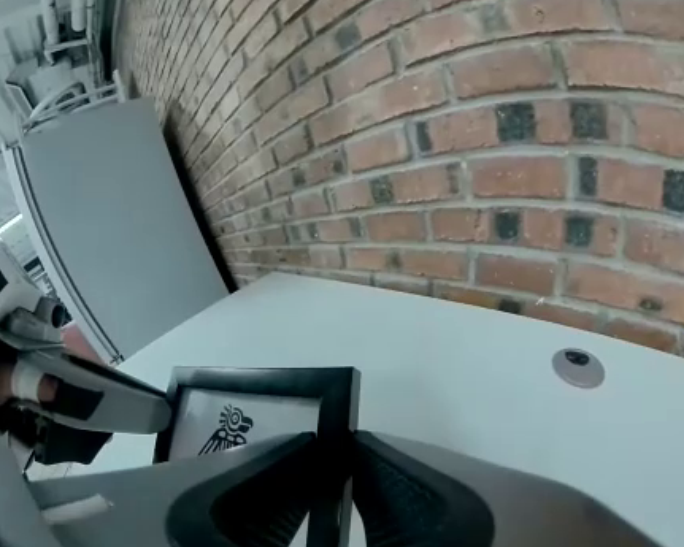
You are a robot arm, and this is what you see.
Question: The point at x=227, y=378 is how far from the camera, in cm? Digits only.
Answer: 12.7

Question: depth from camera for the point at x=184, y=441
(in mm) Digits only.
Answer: 116

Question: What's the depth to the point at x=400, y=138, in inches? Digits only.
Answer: 12.4

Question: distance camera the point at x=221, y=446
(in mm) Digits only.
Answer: 108

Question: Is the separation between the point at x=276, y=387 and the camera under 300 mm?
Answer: Yes

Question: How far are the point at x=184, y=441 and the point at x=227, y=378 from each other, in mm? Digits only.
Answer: 60

